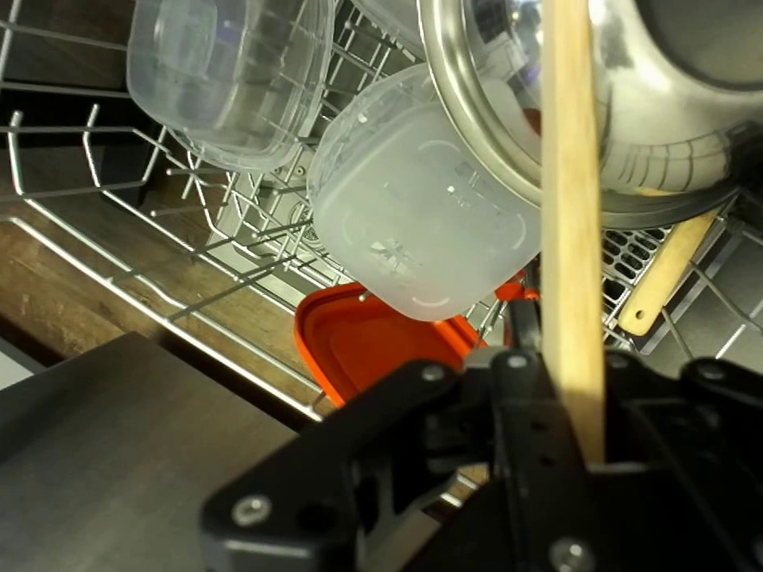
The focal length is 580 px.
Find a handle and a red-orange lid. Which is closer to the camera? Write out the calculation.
Handle: pixel (572, 225), depth ~ 12.4 cm
Red-orange lid: pixel (360, 340), depth ~ 45.4 cm
Compare the depths: 12.4 < 45.4
Closer: handle
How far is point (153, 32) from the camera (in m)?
0.443
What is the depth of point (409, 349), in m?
0.468
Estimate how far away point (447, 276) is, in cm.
41.8
